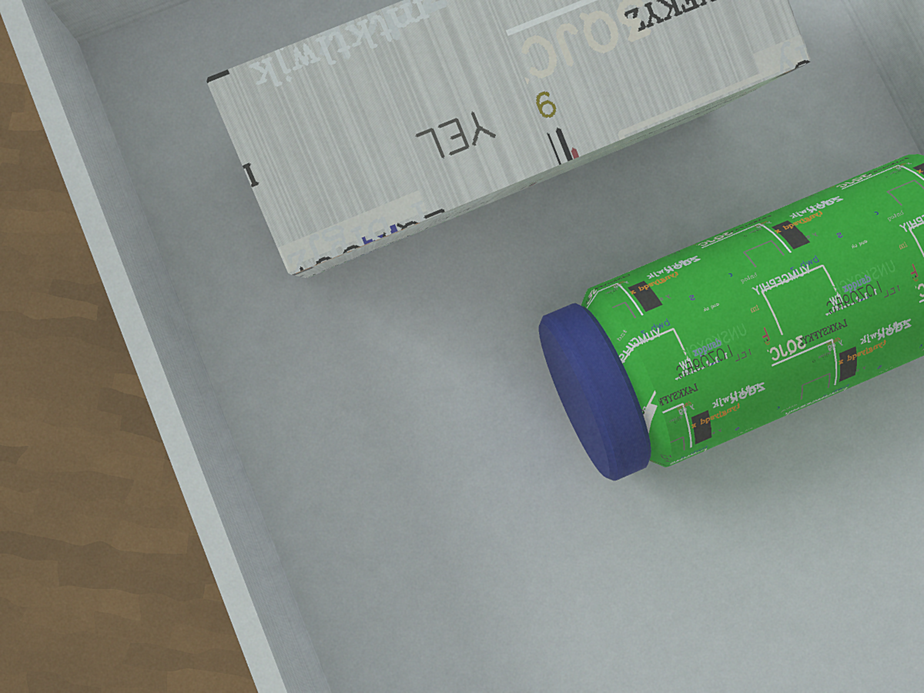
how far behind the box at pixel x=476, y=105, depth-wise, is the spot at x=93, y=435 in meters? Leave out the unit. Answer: 0.079
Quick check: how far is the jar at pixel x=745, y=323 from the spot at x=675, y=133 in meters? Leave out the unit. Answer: 0.110
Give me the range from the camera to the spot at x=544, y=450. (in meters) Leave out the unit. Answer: 0.386
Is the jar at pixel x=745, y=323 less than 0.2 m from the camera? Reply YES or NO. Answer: NO.
